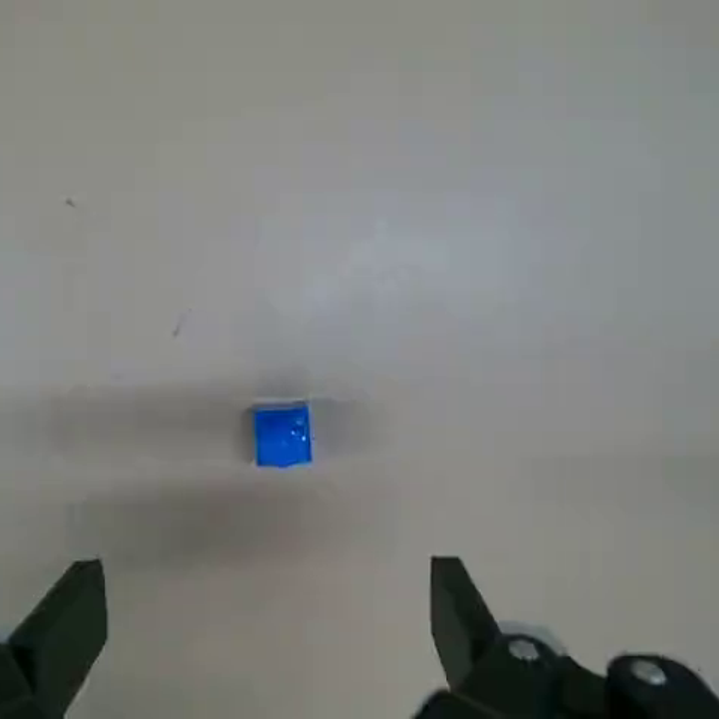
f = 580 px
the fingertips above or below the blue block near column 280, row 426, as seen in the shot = below
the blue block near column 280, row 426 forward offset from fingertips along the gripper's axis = 16.6 cm
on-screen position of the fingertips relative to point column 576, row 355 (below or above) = below
